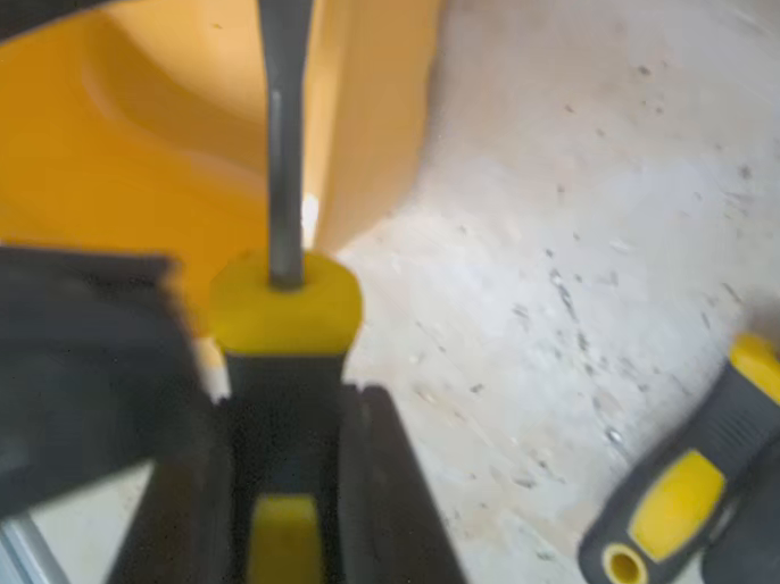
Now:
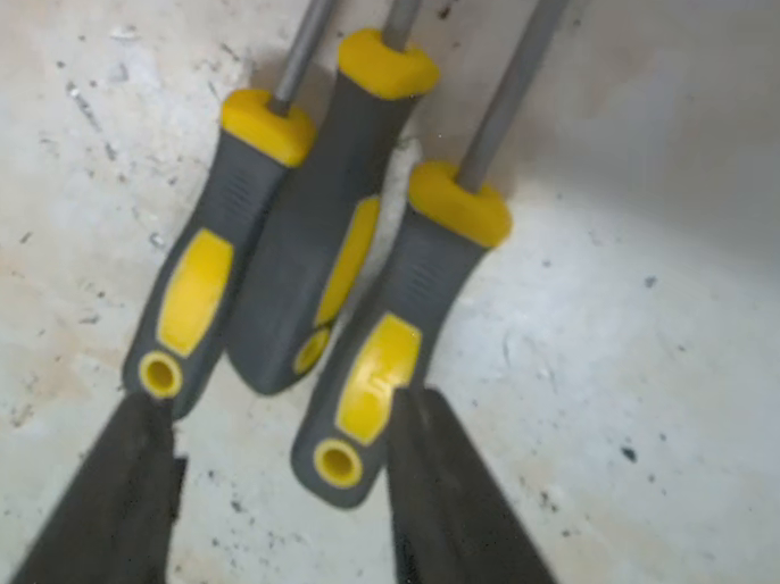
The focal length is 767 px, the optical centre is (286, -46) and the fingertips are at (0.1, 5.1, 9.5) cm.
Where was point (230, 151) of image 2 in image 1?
[734, 388]
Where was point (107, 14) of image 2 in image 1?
[608, 225]
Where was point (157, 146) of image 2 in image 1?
[633, 351]
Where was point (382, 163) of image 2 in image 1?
out of view
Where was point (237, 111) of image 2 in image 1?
[748, 355]
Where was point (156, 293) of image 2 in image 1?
[627, 491]
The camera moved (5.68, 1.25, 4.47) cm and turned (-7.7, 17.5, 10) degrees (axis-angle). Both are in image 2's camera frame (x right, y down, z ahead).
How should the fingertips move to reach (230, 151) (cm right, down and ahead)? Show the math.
Match in image 1: (734, 388)
Lens distortion: small
Without the rotation = (734, 388) rotated by (7.7, -17.5, -10) degrees = (492, 168)
Parallax in x = 492 - 230 = 262 px
Pixels from centre = 492 - 286 = 206 px
Depth = (focal length · move right - pixels from centre · move ahead) / parallax = (767 · 5.68 - 206 · 4.47) / 262 = (4356.56 - 920.82) / 262 = 3435.74 / 262 = 13.1 cm
Right of the camera ≈ -1.0 cm
Down from the camera ≈ 3.1 cm
From the fingertips = (right, down, depth) - fingertips = (-1.0, 3.1, 13.1) - (0.1, 5.1, 9.5) = (-1.1, -2.0, 3.6) cm
Would closing now pinch that exact spot? no
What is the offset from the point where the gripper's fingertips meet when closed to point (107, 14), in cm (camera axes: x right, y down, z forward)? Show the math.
Match in image 1: (608, 225)
Lens distortion: small
Without the rotation = (608, 225) rotated by (7.7, -17.5, -10) degrees = (380, 63)
Parallax in x = 380 - 107 = 273 px
Pixels from centre = 380 - 286 = 94 px
Depth = (focal length · move right - pixels from centre · move ahead) / parallax = (767 · 5.68 - 94 · 4.47) / 273 = (4356.56 - 420.18) / 273 = 3936.38 / 273 = 14.4 cm
Right of the camera = (x - centre x) · depth / focal length = (107 - 286) · 14.4 / 767 = -3.4 cm
Down from the camera = (y - centre y) · depth / focal length = (14 - (-46)) · 14.4 / 767 = 1.1 cm
From the fingertips = (right, down, depth) - fingertips = (-3.4, 1.1, 14.4) - (0.1, 5.1, 9.5) = (-3.5, -4.0, 4.9) cm
Would closing now pinch that exact spot? no
